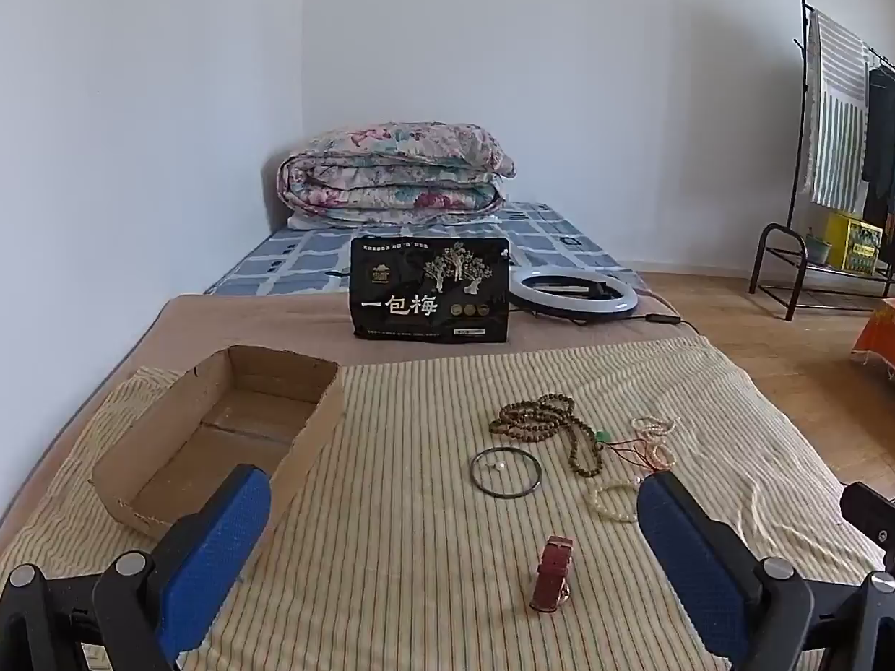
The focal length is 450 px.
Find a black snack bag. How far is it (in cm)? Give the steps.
Pixel: (413, 287)
Edges: (349, 288), (507, 291)
Size in pixels = sqrt((507 - 349)**2 + (291 - 288)**2) = 158 px
Actual size ~ 23.6 cm
Distance = focal length * actual size / size in pixels = 450 * 23.6 / 158 = 67.2 cm
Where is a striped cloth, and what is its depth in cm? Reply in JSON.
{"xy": [381, 607], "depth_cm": 29.2}
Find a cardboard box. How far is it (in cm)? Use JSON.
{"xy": [265, 408], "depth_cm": 49.1}
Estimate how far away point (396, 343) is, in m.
0.664
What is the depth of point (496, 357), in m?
0.620
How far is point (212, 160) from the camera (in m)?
0.892
